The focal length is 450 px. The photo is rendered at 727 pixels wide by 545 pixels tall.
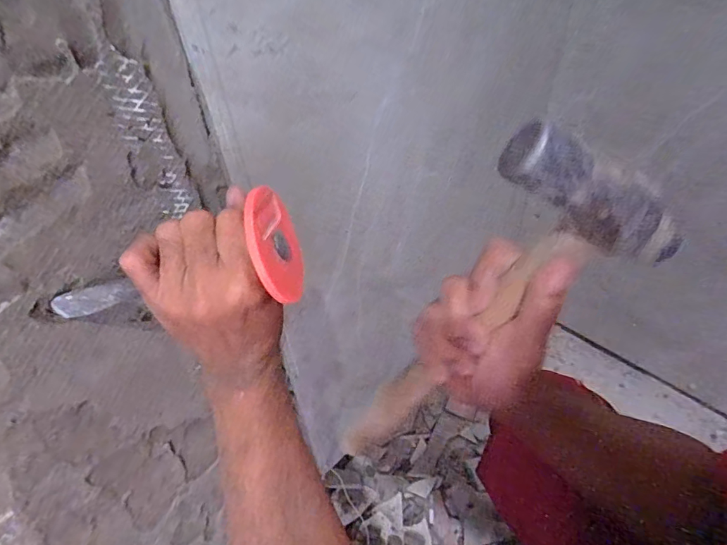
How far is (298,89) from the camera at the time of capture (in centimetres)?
38.0

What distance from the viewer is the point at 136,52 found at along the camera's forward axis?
28.6 cm

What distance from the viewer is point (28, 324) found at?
31.5 cm

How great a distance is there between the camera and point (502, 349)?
288mm

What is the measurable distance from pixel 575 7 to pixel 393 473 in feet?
2.712

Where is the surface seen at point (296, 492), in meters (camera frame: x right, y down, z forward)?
(-0.045, 0.147, 0.298)

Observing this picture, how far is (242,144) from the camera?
1.196ft

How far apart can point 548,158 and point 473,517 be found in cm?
74.4

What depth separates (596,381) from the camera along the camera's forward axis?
989 mm

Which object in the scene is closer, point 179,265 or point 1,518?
point 179,265

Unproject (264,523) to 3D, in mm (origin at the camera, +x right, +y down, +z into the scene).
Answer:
(-63, 159, 283)

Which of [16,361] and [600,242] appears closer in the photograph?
[600,242]

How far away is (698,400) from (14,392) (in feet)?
3.647

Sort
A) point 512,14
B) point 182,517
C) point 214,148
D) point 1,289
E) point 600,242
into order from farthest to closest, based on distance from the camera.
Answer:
point 512,14, point 182,517, point 214,148, point 1,289, point 600,242

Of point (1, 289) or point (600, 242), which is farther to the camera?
point (1, 289)

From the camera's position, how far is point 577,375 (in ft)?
3.267

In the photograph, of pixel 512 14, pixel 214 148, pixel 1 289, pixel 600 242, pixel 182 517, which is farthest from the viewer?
pixel 512 14

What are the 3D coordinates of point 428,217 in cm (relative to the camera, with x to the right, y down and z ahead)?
(9.3, -8.0, 64.2)

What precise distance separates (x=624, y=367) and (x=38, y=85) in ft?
3.581

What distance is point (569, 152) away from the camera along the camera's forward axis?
224 mm

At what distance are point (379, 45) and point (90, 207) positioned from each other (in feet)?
0.950

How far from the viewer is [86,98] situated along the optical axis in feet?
0.911

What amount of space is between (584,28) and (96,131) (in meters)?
0.696
